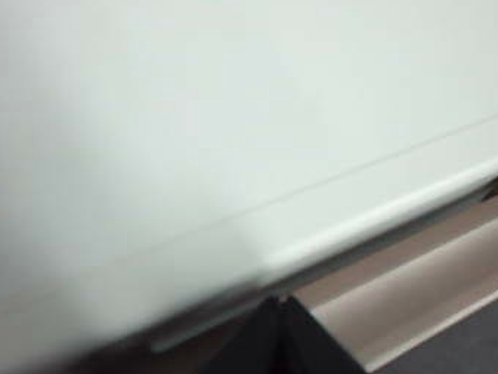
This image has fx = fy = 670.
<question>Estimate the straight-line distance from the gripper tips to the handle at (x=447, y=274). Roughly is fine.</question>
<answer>About 6 cm from the handle at (x=447, y=274).</answer>
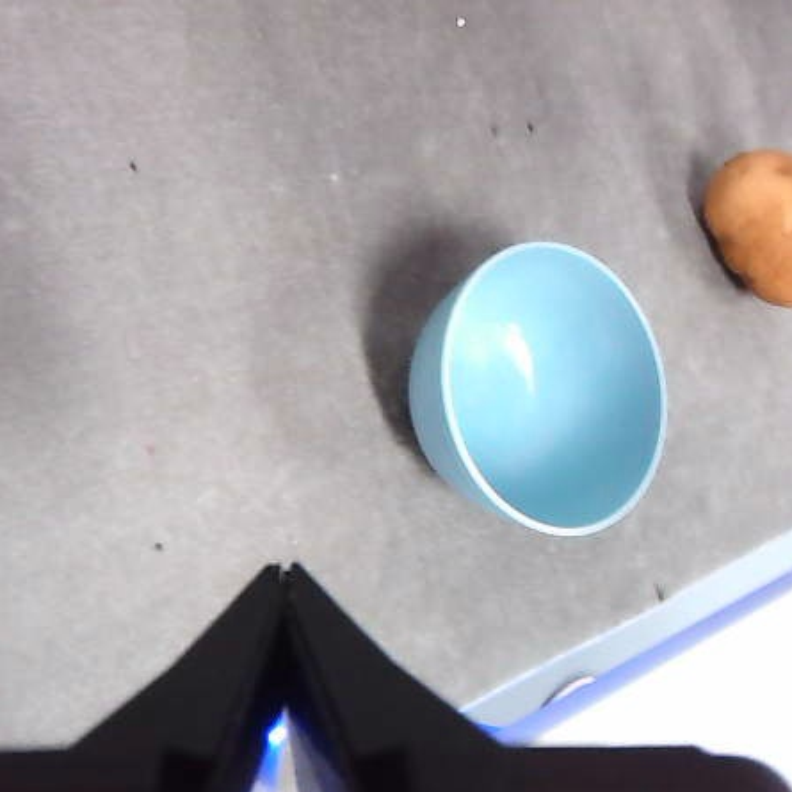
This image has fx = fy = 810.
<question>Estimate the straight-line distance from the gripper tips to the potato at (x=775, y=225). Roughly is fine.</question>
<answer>About 43 cm from the potato at (x=775, y=225).</answer>
